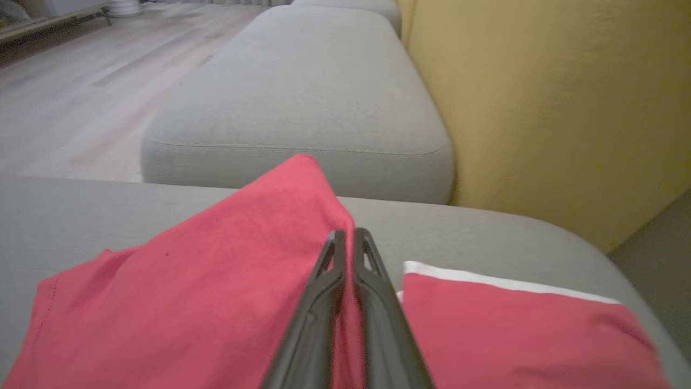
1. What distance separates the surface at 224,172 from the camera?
0.419 meters
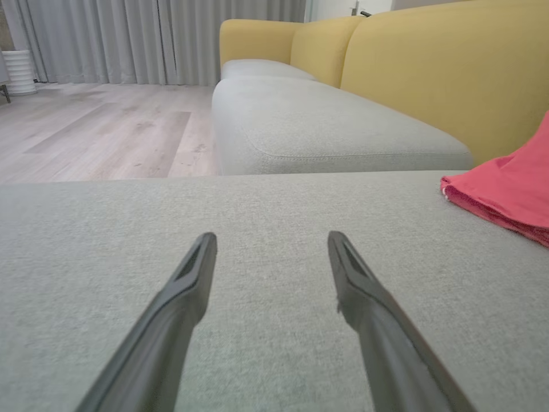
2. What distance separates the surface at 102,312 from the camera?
0.150 meters
